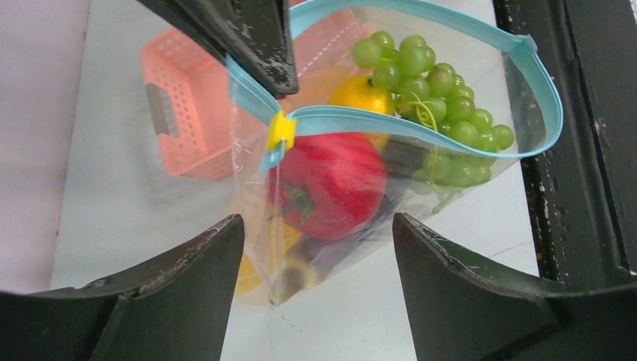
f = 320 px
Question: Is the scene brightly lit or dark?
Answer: The scene is brightly lit, with the pale surface clearly visible.

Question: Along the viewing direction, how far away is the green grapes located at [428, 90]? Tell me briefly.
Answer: Somewhere near 0.212 meters.

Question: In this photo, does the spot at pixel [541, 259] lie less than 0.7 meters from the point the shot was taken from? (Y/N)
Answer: Y

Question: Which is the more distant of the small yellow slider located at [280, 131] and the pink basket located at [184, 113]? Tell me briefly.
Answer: It's the pink basket.

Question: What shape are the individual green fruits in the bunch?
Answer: The green fruits are rounded, like small balls or slightly oval beads.

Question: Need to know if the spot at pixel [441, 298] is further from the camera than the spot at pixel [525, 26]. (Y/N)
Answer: N

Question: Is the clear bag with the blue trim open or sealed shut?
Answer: The clear bag is open, with its blue-trimmed edges spread apart.

